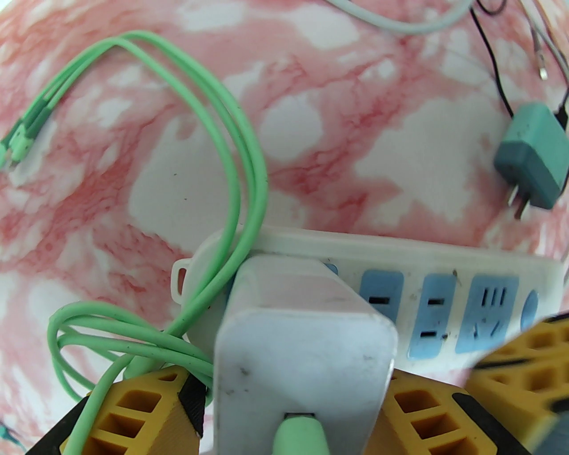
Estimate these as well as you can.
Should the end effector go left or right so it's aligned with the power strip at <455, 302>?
right

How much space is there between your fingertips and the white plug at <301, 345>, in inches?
approximately 2.0 in

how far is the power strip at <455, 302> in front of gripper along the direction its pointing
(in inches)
approximately 0.3 in

